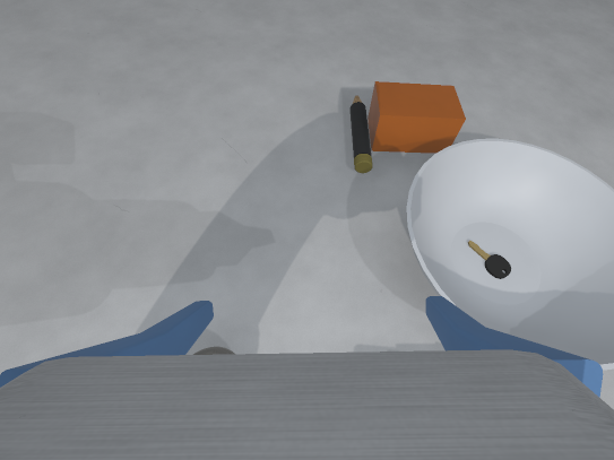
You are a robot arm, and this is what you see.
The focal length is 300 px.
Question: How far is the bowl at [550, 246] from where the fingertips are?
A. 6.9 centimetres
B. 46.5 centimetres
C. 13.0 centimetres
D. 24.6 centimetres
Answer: D

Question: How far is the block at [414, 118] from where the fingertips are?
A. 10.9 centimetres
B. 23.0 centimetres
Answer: B

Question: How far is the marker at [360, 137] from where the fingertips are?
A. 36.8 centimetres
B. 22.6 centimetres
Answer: B

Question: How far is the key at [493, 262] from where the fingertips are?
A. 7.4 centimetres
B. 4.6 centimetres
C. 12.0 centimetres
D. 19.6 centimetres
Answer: D

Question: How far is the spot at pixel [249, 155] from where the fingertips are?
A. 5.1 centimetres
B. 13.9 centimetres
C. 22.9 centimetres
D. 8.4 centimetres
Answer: C

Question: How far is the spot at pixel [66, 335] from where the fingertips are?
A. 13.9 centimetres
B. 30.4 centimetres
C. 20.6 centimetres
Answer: C

